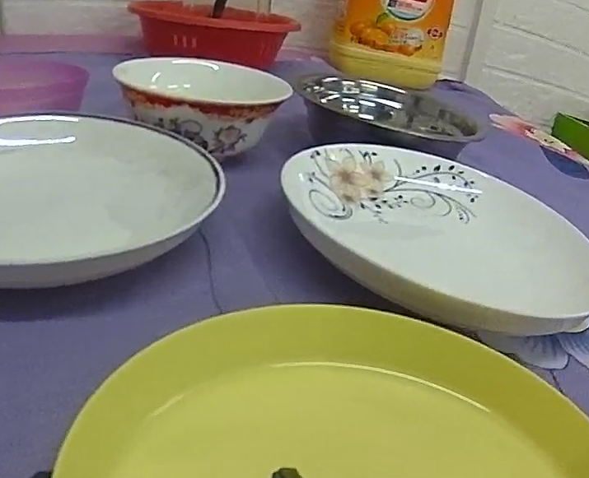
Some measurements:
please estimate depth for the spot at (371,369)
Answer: Close to 208 mm.
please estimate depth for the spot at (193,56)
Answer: Close to 588 mm.
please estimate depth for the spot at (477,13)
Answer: Close to 857 mm.
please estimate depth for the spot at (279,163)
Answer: Close to 402 mm.
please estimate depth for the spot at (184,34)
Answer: Close to 569 mm.
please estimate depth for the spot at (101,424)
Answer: Close to 147 mm.
